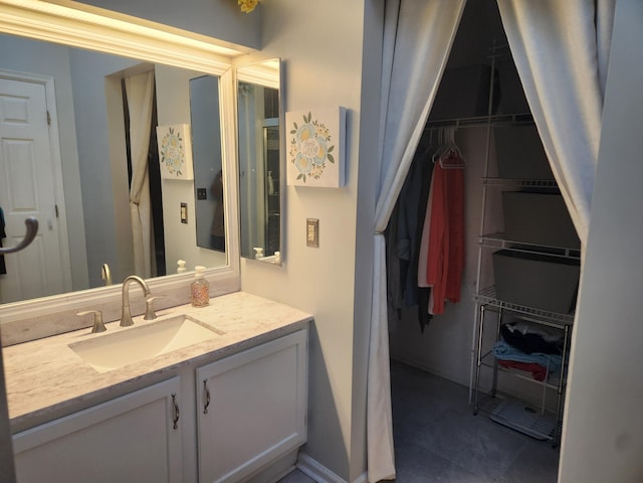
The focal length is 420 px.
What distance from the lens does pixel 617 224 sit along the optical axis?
3.92 ft

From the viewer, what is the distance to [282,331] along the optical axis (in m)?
1.93

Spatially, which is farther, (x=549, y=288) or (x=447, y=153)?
(x=447, y=153)

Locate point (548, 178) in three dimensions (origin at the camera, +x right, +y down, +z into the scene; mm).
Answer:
(1207, -335, 2256)

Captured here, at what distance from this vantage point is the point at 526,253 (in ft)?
8.31

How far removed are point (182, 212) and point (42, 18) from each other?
0.98 meters

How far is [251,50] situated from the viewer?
2.12 meters

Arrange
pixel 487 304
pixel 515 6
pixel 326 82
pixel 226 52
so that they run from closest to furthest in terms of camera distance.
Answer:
1. pixel 515 6
2. pixel 326 82
3. pixel 226 52
4. pixel 487 304

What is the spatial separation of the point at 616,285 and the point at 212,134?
191 centimetres

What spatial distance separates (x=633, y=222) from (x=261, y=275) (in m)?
1.65

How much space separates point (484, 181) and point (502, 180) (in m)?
0.11

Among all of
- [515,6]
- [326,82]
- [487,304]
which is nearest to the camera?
[515,6]

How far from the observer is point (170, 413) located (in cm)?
157

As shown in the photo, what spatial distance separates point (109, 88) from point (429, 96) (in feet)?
4.63

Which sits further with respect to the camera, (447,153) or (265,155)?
(447,153)

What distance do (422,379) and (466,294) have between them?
28.2 inches

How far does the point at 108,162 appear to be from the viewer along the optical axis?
1899 mm

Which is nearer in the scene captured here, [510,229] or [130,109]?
[130,109]

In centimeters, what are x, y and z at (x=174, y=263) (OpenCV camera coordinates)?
(-76, 11, 219)

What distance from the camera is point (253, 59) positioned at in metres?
2.14

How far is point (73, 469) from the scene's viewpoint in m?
1.35

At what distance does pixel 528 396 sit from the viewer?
9.07 ft

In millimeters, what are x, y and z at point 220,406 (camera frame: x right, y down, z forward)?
(-413, 672, 1731)
